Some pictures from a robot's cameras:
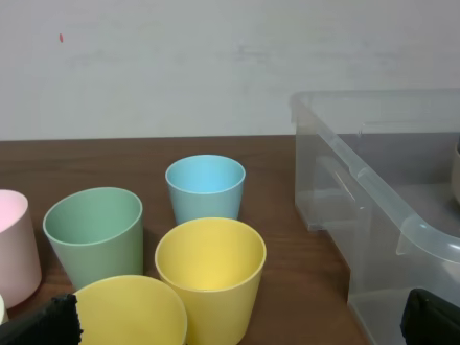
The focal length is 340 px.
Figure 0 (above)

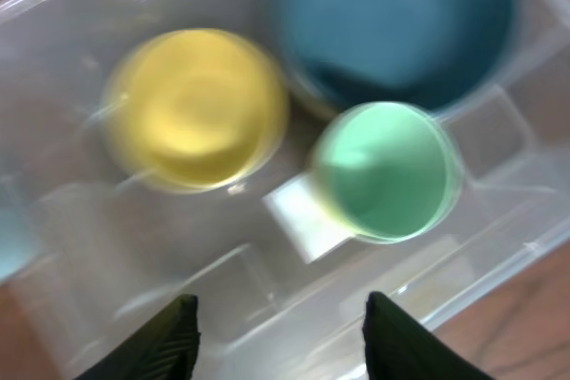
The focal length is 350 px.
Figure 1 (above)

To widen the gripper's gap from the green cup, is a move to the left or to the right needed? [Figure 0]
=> right
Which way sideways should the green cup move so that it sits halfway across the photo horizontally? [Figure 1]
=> left
